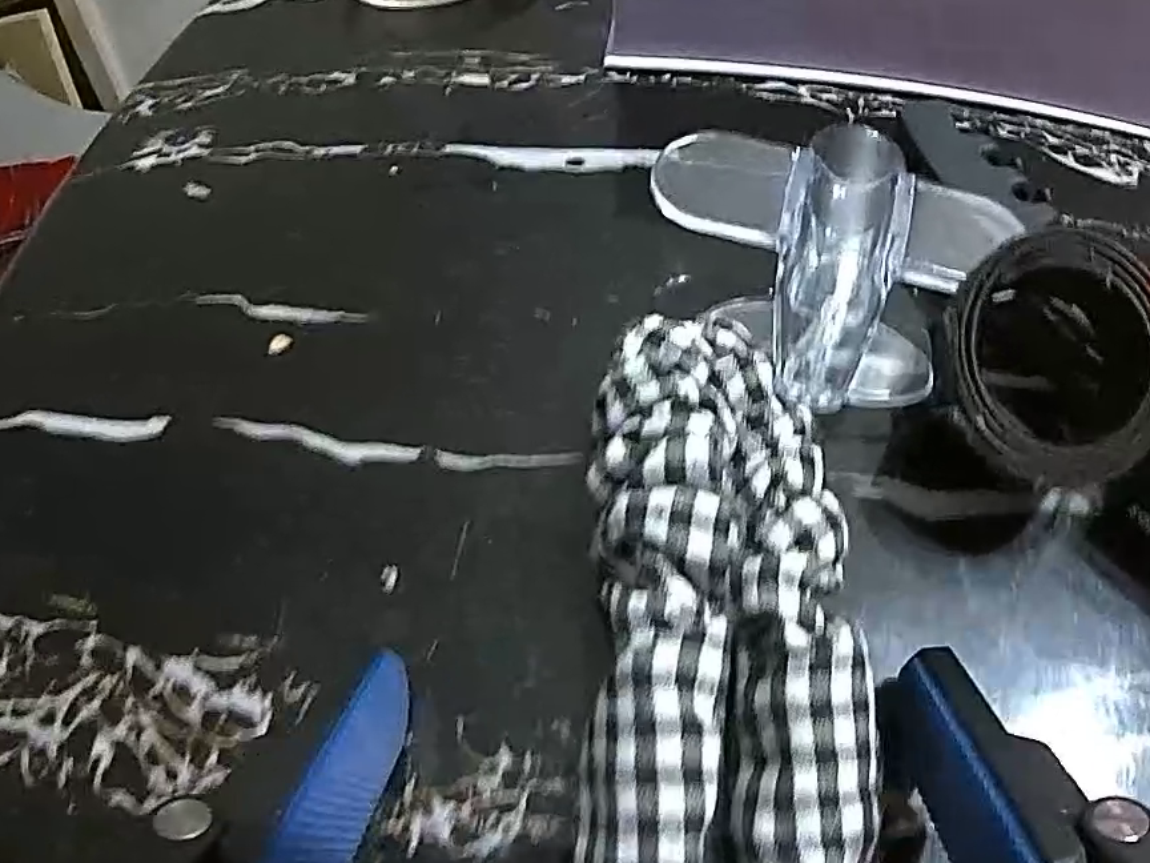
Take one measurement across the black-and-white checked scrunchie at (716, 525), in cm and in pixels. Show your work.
Physical size ≈ 3.5 cm
Edge pixels: (611, 627), (860, 639)
Apparent size = √((860 − 611)² + (639 − 627)²) = 249 px
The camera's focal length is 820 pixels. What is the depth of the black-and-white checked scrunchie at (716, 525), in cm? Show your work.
Depth = focal length × physical size / apparent size = 820 × 3.5 / 249 = 11.5 cm
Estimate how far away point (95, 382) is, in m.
0.15
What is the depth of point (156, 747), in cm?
11.5
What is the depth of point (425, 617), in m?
0.13
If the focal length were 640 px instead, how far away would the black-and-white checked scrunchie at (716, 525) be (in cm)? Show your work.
Depth = focal length × physical size / apparent size = 640 × 3.5 / 249 = 9.0 cm
